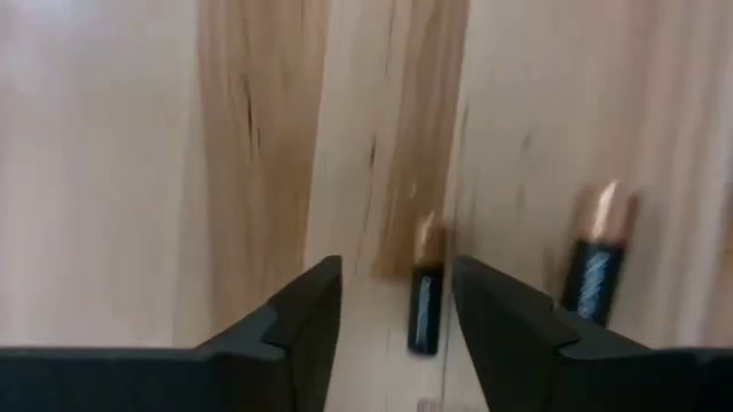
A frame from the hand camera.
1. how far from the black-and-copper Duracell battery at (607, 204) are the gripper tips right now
Approx. 0.072 metres
